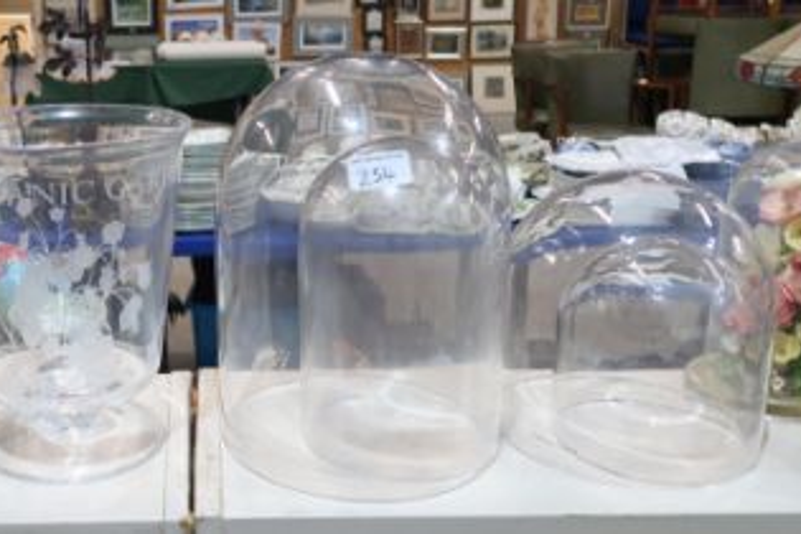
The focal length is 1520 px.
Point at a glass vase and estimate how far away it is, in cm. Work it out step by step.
Pixel: (62, 275)
Edges: (49, 108), (75, 479)
Span in pixels = sqrt((75 - 49)^2 + (479 - 108)^2) = 372 px
True span ≈ 25.1 cm
Distance from the camera = focal length * true span / span in pixels = 1520 * 25.1 / 372 = 102.6 cm
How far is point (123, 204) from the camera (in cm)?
99.6
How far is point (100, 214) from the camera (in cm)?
99.4
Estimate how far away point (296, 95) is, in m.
1.465
